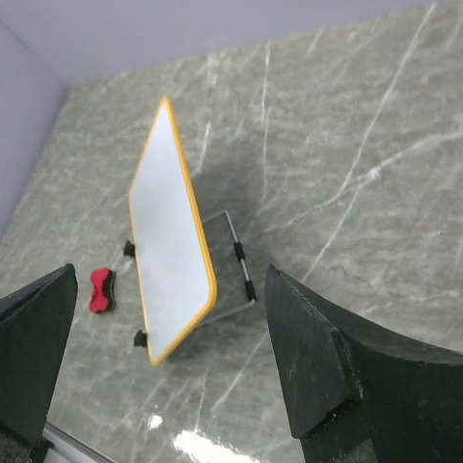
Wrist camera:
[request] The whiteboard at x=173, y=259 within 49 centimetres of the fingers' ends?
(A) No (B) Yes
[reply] (B) Yes
